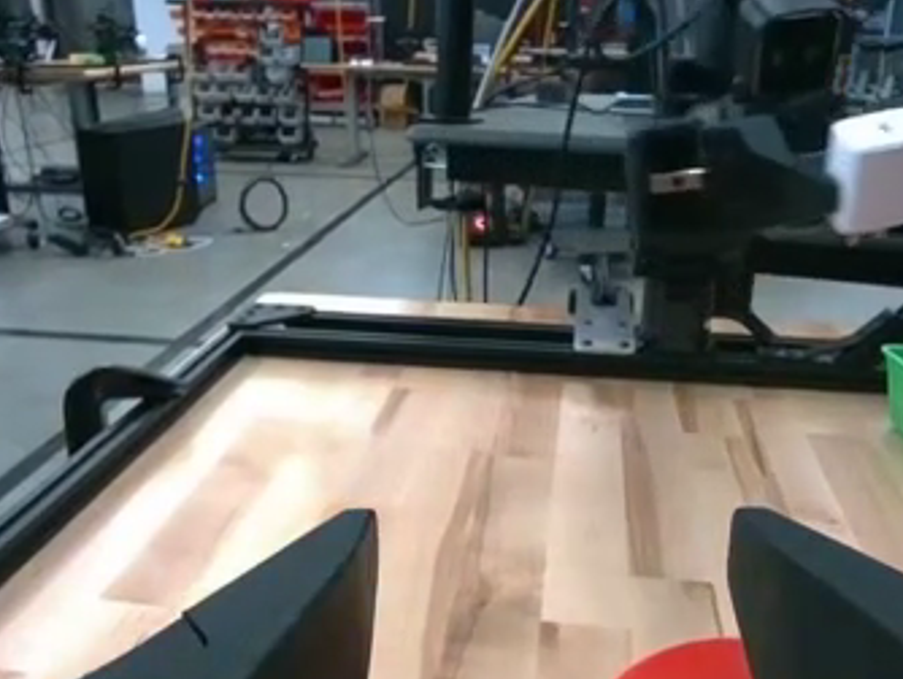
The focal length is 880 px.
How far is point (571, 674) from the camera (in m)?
0.38
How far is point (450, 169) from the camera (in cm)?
105.3
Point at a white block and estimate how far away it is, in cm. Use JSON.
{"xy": [885, 144], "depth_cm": 36.2}
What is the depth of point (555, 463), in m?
0.57
